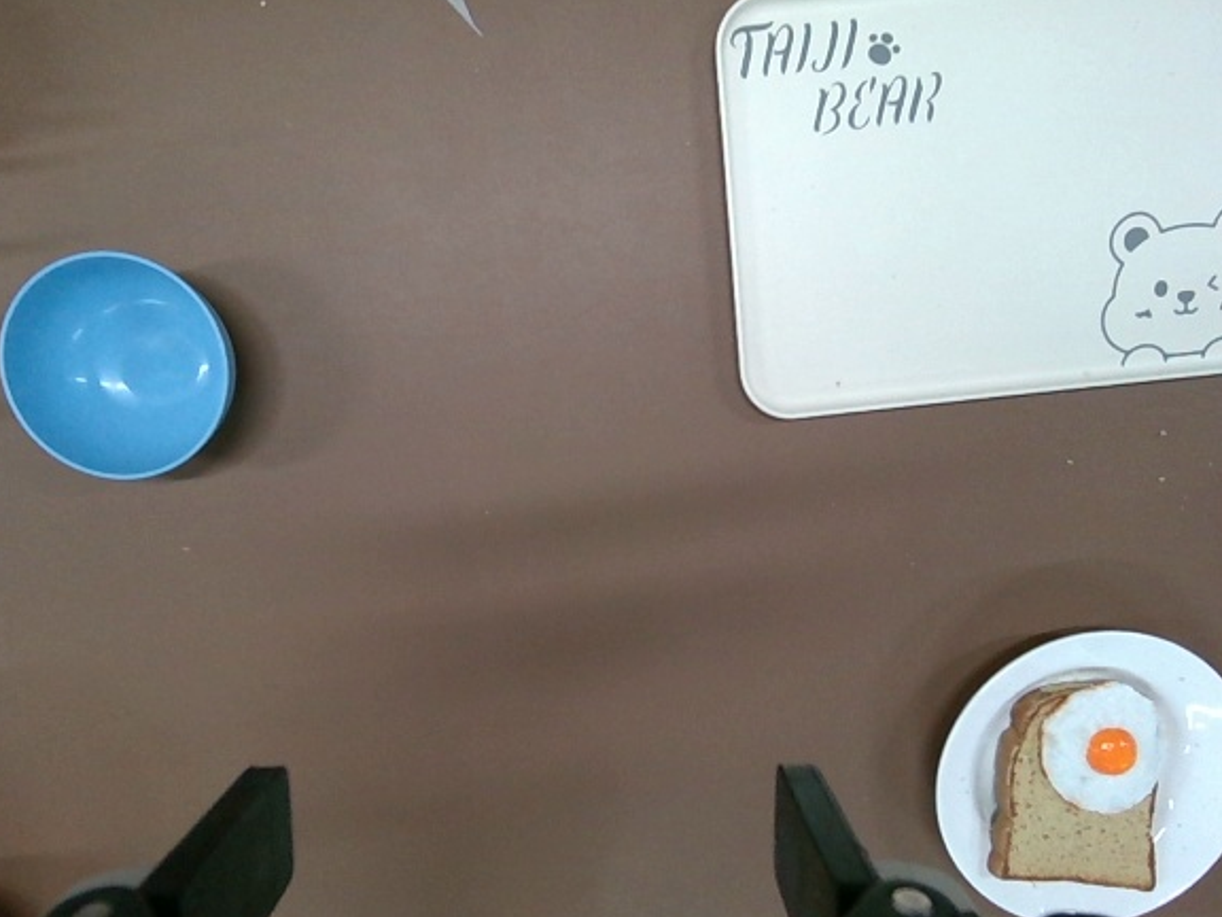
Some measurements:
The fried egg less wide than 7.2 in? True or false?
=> true
